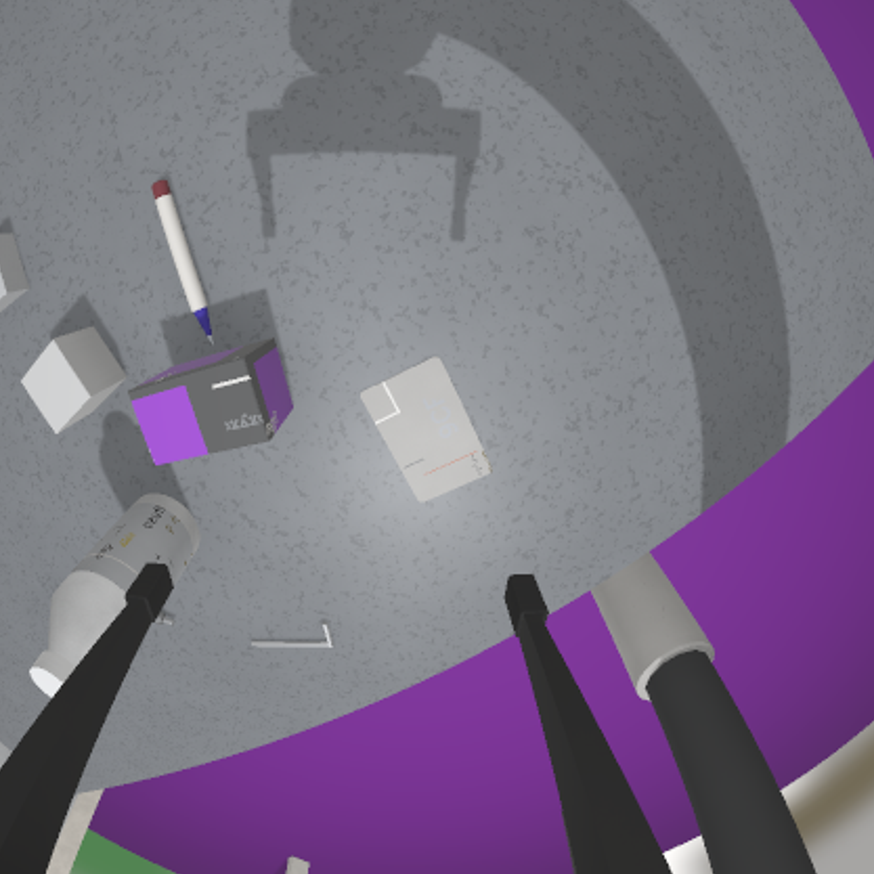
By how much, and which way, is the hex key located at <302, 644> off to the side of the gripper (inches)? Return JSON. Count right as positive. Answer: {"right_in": -2.4}
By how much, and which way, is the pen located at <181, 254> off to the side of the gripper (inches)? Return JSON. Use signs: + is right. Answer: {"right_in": -4.3}
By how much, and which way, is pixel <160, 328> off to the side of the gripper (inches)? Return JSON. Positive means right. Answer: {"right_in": -5.3}
